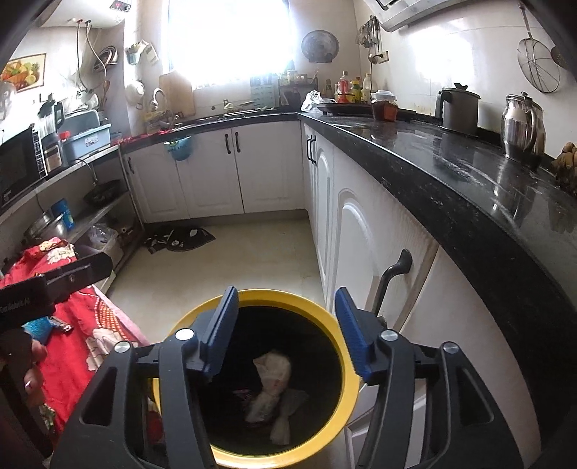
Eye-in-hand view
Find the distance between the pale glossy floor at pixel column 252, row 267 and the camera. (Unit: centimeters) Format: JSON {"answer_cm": 118.2}
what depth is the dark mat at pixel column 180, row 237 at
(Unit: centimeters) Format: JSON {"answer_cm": 143.9}
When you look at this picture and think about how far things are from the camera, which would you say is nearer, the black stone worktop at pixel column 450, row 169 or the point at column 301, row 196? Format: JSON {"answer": "black stone worktop at pixel column 450, row 169"}
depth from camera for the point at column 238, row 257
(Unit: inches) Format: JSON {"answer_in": 49.7}
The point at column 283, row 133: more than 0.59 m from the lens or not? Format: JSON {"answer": true}
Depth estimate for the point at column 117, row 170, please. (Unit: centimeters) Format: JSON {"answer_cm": 122.0}
